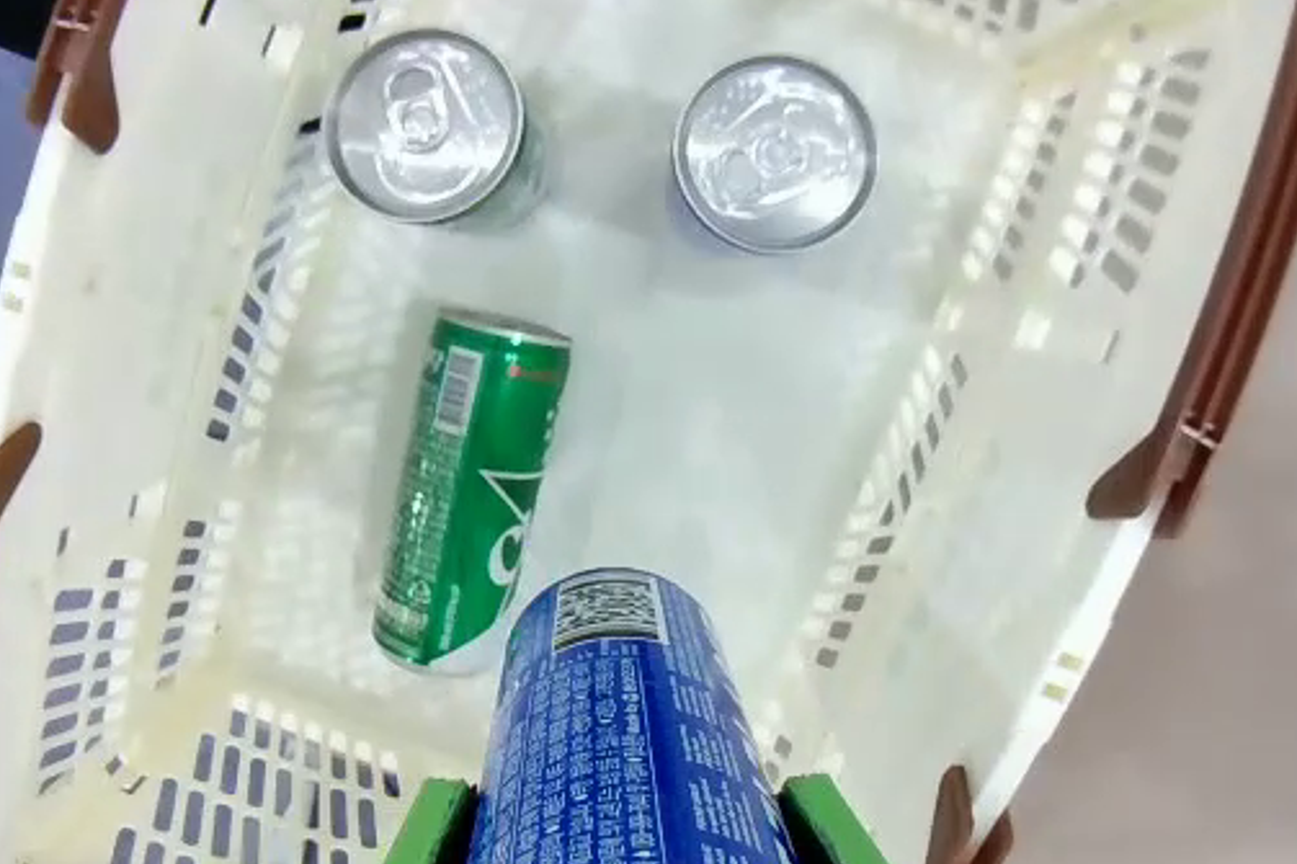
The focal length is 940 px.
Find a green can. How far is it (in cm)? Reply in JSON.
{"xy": [493, 372], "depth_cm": 30.9}
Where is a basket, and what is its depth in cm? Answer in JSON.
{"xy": [911, 442], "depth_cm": 32.4}
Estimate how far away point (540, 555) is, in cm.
38.2
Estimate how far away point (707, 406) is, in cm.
36.3
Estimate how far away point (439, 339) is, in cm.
31.5
